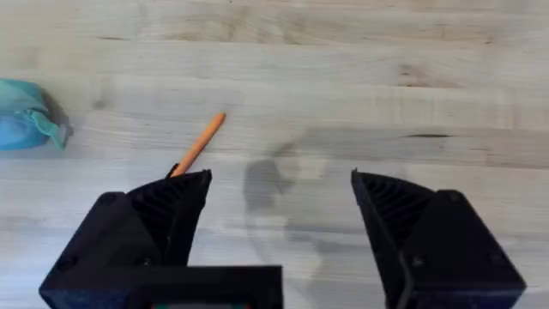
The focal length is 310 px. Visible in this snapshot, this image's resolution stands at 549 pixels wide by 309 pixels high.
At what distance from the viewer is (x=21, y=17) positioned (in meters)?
0.394

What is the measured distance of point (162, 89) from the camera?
0.387 meters

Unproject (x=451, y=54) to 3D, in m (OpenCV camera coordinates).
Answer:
(0.207, -0.114, 0.376)

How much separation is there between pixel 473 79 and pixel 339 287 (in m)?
0.296

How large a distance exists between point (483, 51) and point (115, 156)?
1.523 ft

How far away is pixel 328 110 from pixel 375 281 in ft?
0.696

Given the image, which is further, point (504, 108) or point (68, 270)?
point (504, 108)

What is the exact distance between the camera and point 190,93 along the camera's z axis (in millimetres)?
386

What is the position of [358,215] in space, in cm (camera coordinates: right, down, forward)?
(9.6, 7.9, 37.7)

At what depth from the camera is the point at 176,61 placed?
387mm

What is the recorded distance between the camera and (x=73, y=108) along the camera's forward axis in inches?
15.38

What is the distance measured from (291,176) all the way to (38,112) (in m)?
0.295

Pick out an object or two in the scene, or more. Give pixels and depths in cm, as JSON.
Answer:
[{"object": "pen", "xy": [197, 146], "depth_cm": 37.6}]

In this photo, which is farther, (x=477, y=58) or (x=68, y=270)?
(x=477, y=58)

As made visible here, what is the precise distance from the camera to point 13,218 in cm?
39.0

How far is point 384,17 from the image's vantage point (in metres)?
0.379

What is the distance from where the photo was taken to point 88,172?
15.31 inches

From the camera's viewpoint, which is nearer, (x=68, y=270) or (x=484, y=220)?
(x=68, y=270)
